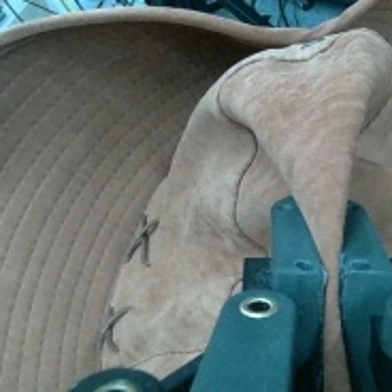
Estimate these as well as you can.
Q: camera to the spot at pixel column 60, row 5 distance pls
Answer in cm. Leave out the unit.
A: 153.0
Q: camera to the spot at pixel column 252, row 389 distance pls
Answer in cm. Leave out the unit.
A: 5.7
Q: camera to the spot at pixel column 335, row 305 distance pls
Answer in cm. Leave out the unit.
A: 8.2
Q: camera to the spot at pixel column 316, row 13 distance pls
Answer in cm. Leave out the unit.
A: 150.7
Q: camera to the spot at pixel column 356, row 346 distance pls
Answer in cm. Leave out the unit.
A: 8.0
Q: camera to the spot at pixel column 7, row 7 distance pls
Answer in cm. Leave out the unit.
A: 139.7
